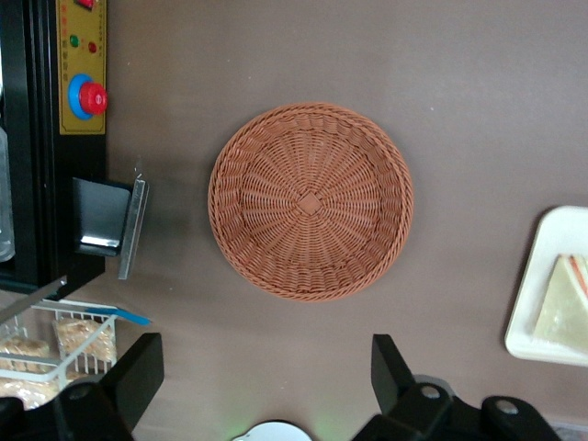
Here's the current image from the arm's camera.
1. What's the remaining forward stroke to the basket at pixel x=310, y=187?
[1] 393 millimetres
[2] 82 millimetres
[3] 180 millimetres
[1] 393 millimetres
2. The basket at pixel x=310, y=187 is the target. How far do I shift sideways and vertically to align?
[1] right by 36 millimetres, down by 45 millimetres
[2] left by 36 millimetres, up by 45 millimetres
[3] left by 36 millimetres, down by 45 millimetres
[4] right by 36 millimetres, up by 45 millimetres
[4] right by 36 millimetres, up by 45 millimetres
